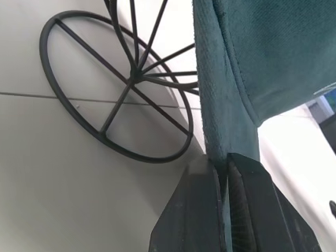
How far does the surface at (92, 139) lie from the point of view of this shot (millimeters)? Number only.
178
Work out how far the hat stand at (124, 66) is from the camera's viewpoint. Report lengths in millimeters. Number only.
237
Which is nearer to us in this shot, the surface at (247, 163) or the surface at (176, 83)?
surface at (247, 163)
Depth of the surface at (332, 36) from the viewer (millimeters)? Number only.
128
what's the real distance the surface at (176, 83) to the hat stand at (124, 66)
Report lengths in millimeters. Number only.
54
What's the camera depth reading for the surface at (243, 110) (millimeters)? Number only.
142
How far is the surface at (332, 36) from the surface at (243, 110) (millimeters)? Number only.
49
